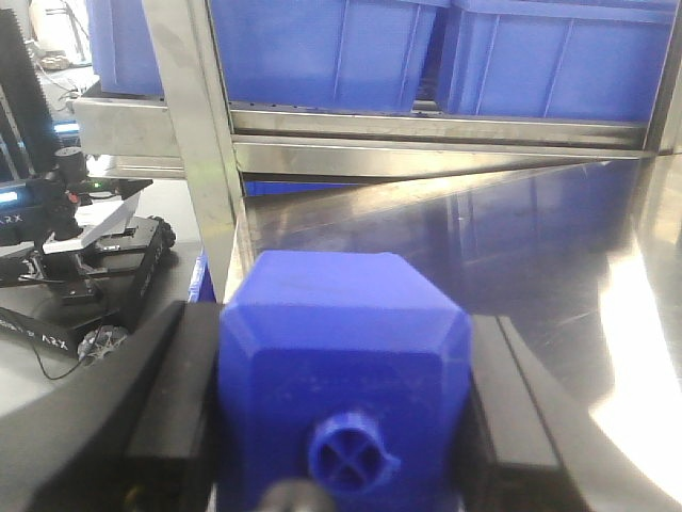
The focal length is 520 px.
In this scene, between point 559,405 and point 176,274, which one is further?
point 176,274

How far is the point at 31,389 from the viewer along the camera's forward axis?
1635mm

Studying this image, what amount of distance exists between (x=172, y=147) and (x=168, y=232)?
1.621m

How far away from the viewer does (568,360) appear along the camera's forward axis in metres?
0.405

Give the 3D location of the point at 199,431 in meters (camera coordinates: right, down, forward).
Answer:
(-0.020, 0.031, 0.082)

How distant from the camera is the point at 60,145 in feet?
5.062

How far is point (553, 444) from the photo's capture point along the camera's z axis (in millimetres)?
73

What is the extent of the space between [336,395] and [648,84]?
79.3 centimetres

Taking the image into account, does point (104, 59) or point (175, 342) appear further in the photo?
point (104, 59)

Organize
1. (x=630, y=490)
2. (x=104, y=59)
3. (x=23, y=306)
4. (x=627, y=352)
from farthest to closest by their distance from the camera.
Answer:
(x=23, y=306) > (x=104, y=59) > (x=627, y=352) > (x=630, y=490)

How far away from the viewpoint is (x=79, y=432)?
6.5 centimetres

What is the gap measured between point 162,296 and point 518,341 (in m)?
2.086

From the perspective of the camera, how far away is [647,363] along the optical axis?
397mm

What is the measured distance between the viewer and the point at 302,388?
80 mm

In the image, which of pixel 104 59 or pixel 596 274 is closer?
pixel 596 274

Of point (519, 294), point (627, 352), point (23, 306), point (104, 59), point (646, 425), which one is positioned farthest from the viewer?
point (23, 306)

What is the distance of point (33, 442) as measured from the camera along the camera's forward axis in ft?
0.211

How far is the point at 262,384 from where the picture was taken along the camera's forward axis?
79 millimetres

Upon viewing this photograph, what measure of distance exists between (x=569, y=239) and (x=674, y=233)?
106 millimetres

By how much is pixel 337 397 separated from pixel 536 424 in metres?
0.030

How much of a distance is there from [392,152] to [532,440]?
2.034 feet

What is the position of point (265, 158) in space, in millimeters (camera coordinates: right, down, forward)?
(-78, -93, 666)

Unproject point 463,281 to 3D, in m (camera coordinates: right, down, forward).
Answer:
(0.130, 0.048, 0.501)
